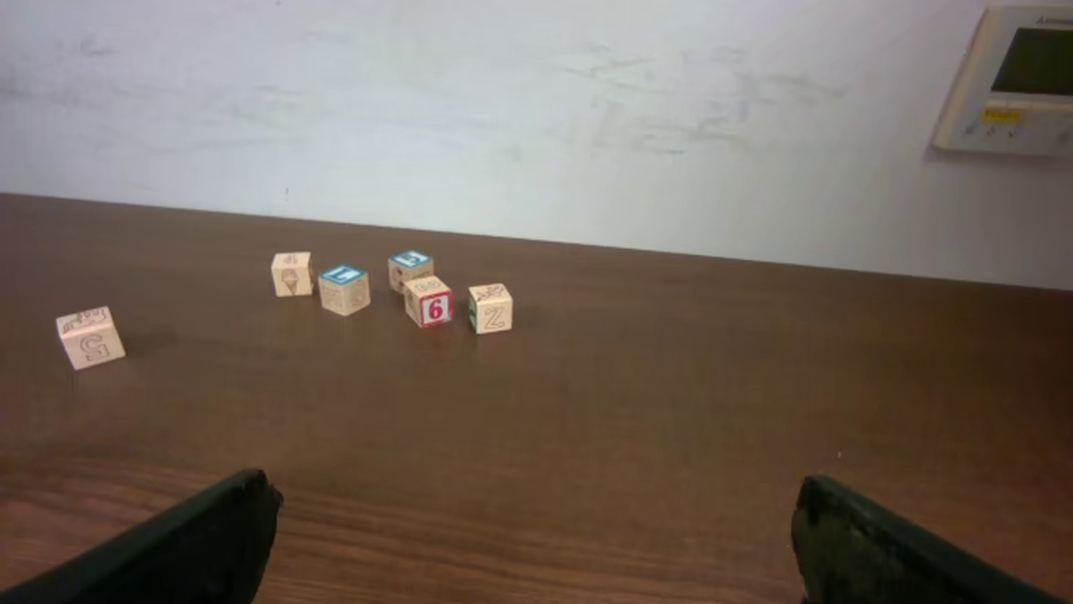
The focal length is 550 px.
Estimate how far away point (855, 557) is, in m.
0.08
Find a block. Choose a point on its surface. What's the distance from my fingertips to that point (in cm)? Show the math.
Where the fingertips would meet: at (530, 500), depth ≈ 9.5 cm
Block: at (88, 328), depth ≈ 37.8 cm
Ahead = object depth - fingertip depth = 37.8 - 9.5 = 28.3 cm
Right of the fingertips ≈ -31.1 cm
Down from the fingertips ≈ -1.5 cm
Distance = sqrt(ahead^2 + right^2 + down^2) = sqrt(28.3^2 + (-31.1)^2 + (-1.5)^2) = 42.1 cm
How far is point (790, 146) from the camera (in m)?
0.56
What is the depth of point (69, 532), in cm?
27.2
